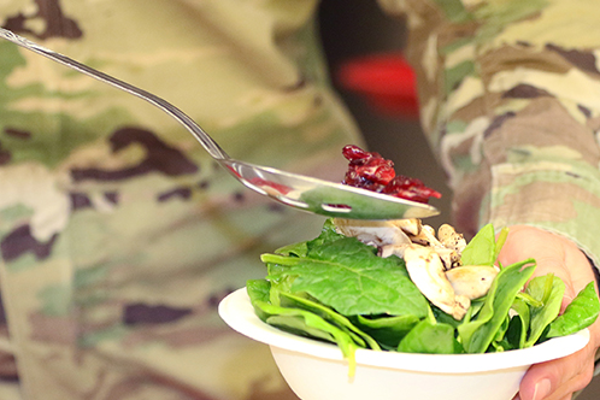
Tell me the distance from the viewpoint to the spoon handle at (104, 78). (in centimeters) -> 51.9 cm
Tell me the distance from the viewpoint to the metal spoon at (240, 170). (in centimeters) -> 51.6 cm
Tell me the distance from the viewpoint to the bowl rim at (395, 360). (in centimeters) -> 44.5 cm
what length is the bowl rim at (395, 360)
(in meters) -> 0.147 m
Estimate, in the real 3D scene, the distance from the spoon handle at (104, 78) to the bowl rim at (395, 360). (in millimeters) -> 194 mm
